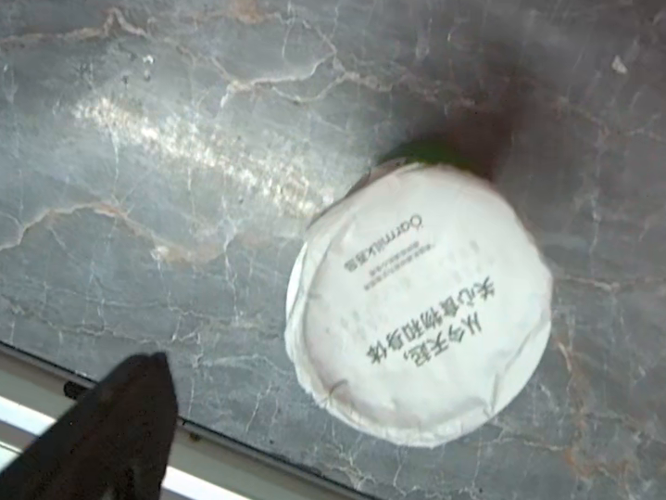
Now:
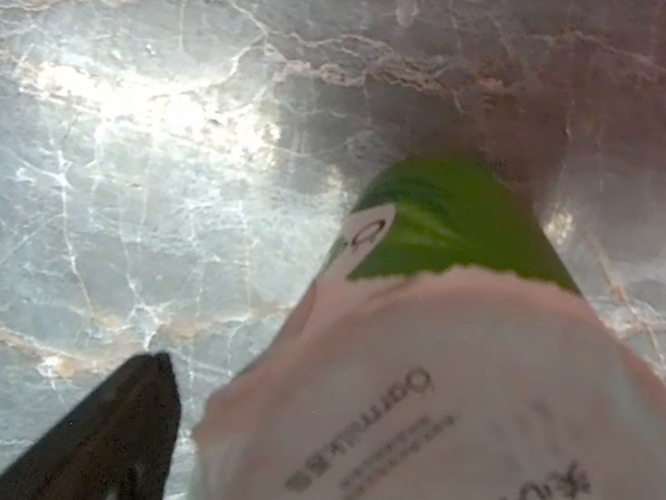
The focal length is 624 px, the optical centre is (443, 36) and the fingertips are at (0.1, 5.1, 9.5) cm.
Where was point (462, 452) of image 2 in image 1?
[433, 265]
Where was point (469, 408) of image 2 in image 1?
[439, 241]
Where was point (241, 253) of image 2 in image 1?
[297, 190]
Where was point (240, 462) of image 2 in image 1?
[326, 248]
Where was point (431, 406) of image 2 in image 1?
[420, 237]
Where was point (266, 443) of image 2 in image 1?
[340, 240]
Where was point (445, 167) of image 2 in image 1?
[434, 147]
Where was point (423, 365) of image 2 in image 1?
[419, 213]
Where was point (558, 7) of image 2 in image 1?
[513, 60]
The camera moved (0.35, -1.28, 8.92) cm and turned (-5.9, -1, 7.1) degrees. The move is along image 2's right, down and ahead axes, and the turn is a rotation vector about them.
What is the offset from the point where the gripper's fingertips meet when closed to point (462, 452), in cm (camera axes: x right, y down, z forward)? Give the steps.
In image 1: (433, 265)
Lens distortion: small
Without the rotation = (433, 265) rotated by (5.9, 1, -7.1) degrees = (468, 194)
Parallax in y = 194 - 452 = -258 px
Pixels from centre = 194 - 36 = 158 px
Depth = (focal length * move down - pixels from centre * move ahead) / parallax = (624 * (-1.28) - 158 * 8.92) / (-258) = (-798.72 - 1409.36) / (-258) = -2208.08 / (-258) = 8.6 cm
Right of the camera ≈ 0.3 cm
Down from the camera ≈ 5.3 cm
From the fingertips = (right, down, depth) - fingertips = (0.3, 5.3, 8.6) - (0.1, 5.1, 9.5) = (0.2, 0.2, -0.9) cm
Between the fingers? yes
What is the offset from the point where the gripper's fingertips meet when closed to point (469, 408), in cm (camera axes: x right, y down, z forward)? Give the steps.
In image 1: (439, 241)
Lens distortion: small
Without the rotation = (439, 241) rotated by (5.9, 1, -7.1) degrees = (471, 170)
Parallax in y = 170 - 408 = -238 px
Pixels from centre = 170 - 36 = 134 px
Depth = (focal length * move down - pixels from centre * move ahead) / parallax = (624 * (-1.28) - 134 * 8.92) / (-238) = (-798.72 - 1195.28) / (-238) = -1994 / (-238) = 8.4 cm
Right of the camera ≈ 0.4 cm
Down from the camera ≈ 4.7 cm
From the fingertips = (right, down, depth) - fingertips = (0.4, 4.7, 8.4) - (0.1, 5.1, 9.5) = (0.3, -0.4, -1.1) cm
Between the fingers? yes
